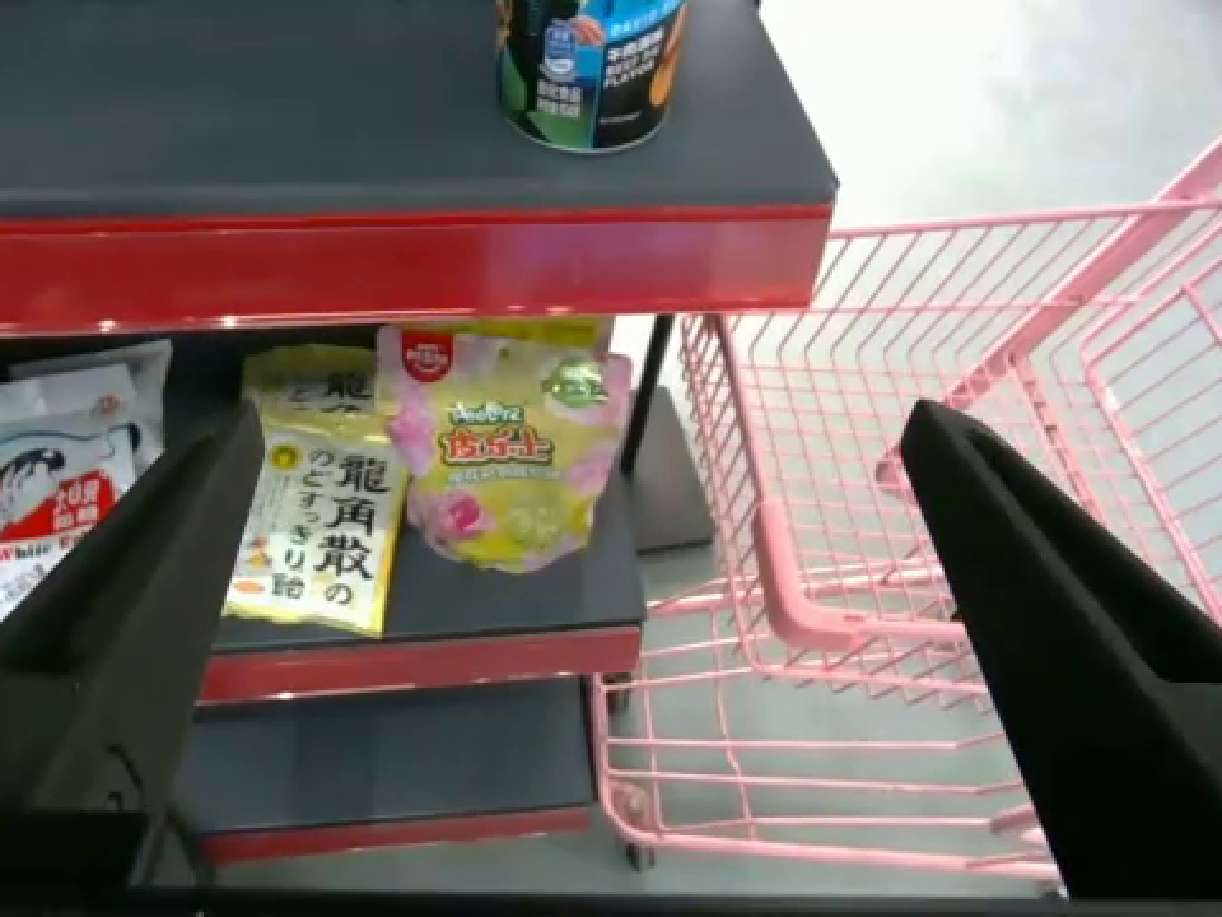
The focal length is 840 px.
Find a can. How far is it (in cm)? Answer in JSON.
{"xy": [586, 49], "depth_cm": 27.1}
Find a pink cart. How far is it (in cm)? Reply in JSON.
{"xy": [1205, 411], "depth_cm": 140.9}
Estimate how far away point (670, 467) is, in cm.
129.5
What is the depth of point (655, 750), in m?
1.055
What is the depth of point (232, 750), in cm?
97.7
